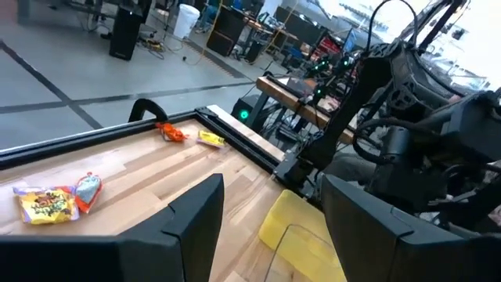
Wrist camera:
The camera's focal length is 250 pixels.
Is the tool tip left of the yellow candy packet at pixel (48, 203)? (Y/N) N.
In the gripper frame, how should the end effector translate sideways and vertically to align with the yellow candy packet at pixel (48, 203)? Left 30.3 centimetres, then down 14.8 centimetres.
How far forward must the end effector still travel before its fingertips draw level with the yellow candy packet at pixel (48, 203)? 21.0 centimetres.
